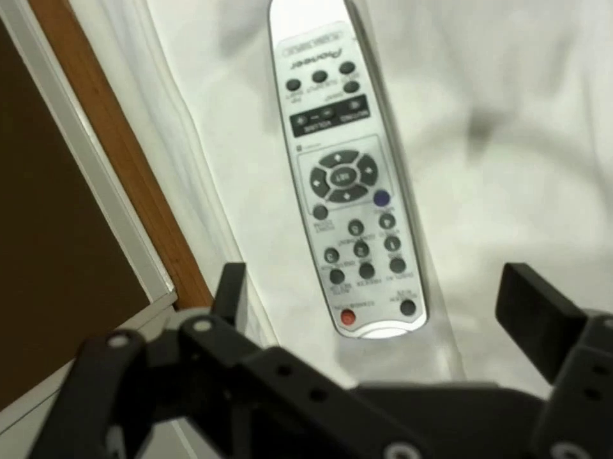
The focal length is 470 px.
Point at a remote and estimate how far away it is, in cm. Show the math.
Location: (350, 193)
Edge pixels: (292, 177), (395, 154)
Size in pixels = √((395 - 292)² + (177 - 154)²) = 106 px
Physical size ≈ 4.6 cm
Depth = focal length × physical size / size in pixels = 470 × 4.6 / 106 = 20.4 cm
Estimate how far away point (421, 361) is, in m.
0.229
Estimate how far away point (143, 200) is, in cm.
138.8
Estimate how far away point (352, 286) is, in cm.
21.8
